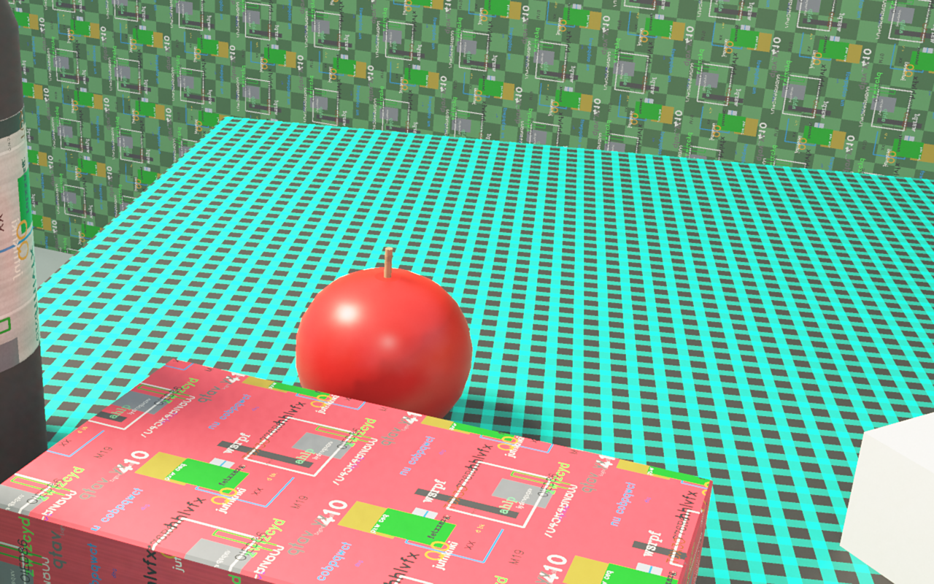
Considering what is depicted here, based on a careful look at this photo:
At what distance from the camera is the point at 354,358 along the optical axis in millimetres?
398

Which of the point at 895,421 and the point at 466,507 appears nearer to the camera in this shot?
the point at 466,507

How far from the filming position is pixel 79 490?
1.042 feet

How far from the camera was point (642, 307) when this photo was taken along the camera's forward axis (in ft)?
1.815

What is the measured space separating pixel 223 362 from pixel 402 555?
0.194 m

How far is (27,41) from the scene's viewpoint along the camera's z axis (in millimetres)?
2868

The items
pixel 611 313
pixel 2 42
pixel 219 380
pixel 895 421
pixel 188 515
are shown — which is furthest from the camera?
pixel 611 313

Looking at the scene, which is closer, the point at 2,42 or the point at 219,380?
the point at 2,42

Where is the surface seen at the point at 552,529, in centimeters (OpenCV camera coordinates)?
(2.2, 6.0, 31.5)

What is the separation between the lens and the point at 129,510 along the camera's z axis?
0.310 meters

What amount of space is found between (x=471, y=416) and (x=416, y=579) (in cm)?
15.8

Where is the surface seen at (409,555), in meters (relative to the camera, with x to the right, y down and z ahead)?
(-0.014, 0.064, 0.301)

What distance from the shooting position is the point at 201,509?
313mm

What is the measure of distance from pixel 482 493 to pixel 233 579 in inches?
2.81

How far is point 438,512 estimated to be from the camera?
1.048 ft

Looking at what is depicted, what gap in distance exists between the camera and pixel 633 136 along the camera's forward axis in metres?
2.468

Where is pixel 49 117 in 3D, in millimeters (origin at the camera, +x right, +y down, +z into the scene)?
(-980, -409, 2920)

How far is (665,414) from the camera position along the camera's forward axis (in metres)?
0.460

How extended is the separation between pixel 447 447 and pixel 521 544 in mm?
50

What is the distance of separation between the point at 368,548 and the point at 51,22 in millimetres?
2773

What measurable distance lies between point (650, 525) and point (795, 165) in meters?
2.163

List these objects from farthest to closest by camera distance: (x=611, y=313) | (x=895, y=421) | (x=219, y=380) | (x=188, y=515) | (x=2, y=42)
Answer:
1. (x=611, y=313)
2. (x=895, y=421)
3. (x=219, y=380)
4. (x=2, y=42)
5. (x=188, y=515)
